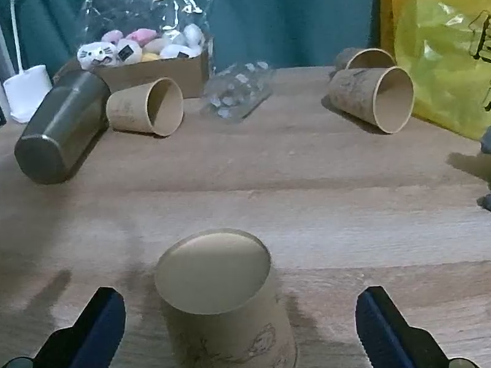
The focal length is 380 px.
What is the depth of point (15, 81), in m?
0.574
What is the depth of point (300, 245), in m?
0.280
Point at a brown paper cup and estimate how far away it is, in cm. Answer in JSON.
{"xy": [233, 343], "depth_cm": 15.2}
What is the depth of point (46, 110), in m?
0.393
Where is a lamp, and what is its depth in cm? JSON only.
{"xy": [25, 88], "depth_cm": 58.4}
